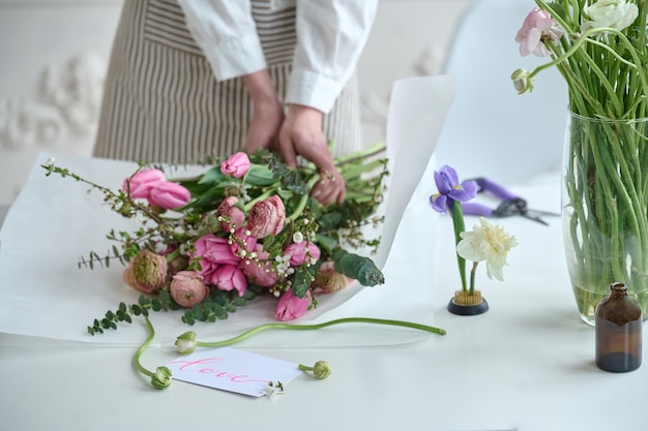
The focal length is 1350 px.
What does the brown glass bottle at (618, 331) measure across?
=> 0.05 m
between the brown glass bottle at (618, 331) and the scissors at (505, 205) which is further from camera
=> the scissors
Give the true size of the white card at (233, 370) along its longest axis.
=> 0.14 m
